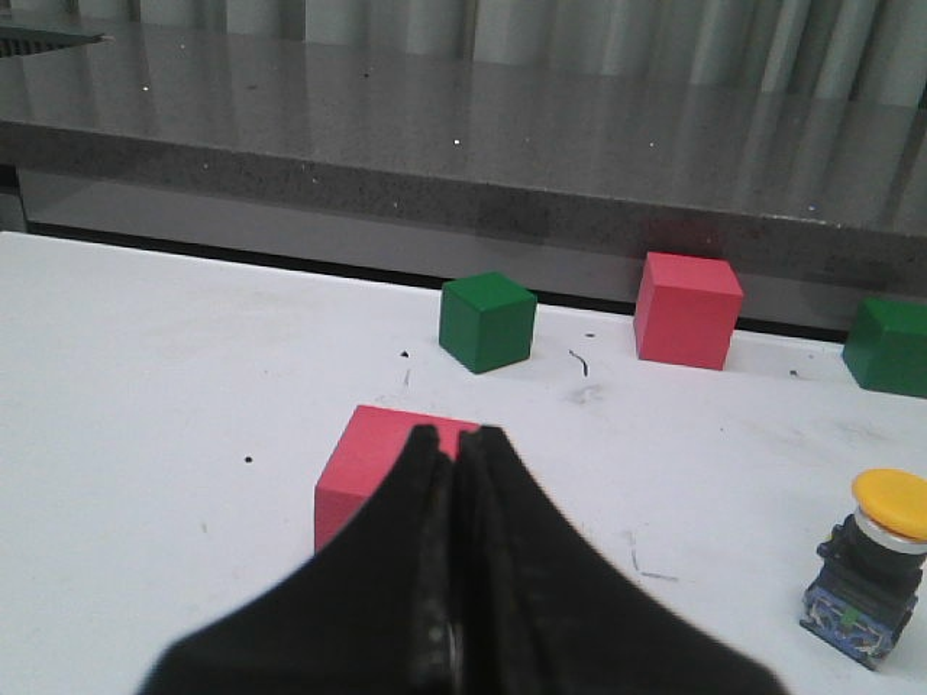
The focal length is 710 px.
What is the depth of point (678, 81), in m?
1.100
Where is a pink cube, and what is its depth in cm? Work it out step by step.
Location: (690, 297)
Edge pixels: (680, 364), (695, 258)
Size in the image = √((695 - 680)² + (364 - 258)²) = 107 px
True size ≈ 8.0 cm
Depth = focal length · true size / size in the image = 710 · 8.0 / 107 = 53.1 cm
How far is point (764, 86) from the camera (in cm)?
108.7
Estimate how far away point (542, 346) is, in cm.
51.9
